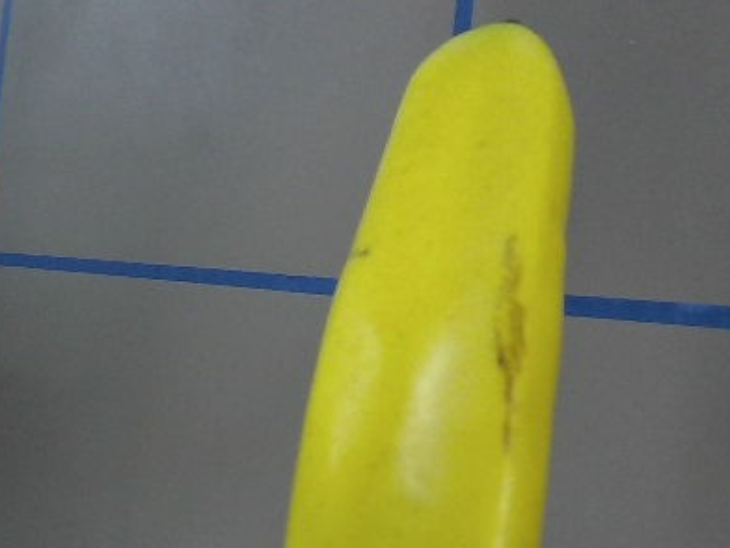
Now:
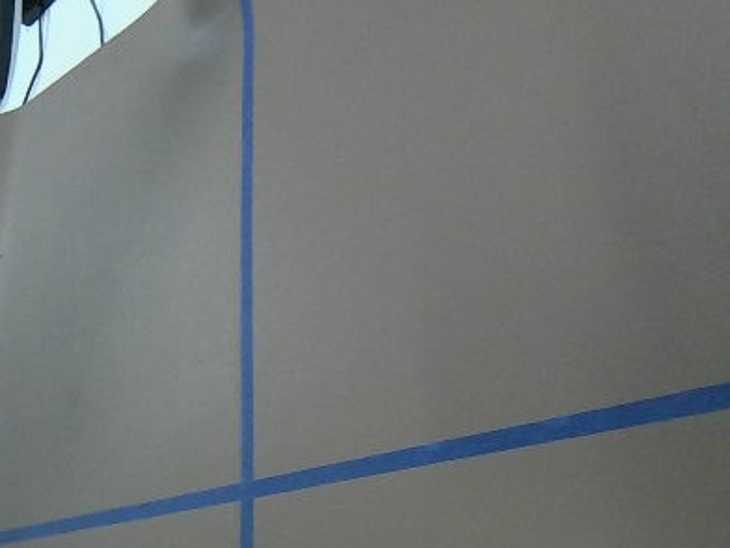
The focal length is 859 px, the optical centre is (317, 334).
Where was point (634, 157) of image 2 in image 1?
out of view
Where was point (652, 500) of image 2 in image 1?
out of view
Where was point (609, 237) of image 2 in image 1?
out of view
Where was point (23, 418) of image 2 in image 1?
[129, 134]
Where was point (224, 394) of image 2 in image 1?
hidden
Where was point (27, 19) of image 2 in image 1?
out of view
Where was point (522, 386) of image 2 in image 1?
out of view
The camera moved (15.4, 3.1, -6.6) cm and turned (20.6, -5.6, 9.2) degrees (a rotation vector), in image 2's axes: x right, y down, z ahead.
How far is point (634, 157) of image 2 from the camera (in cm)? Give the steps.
In image 1: out of view, so can't triangulate
Estimated depth ≈ 38.0 cm
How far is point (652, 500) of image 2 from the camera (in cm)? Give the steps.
In image 1: out of view, so can't triangulate
Estimated depth ≈ 33.9 cm
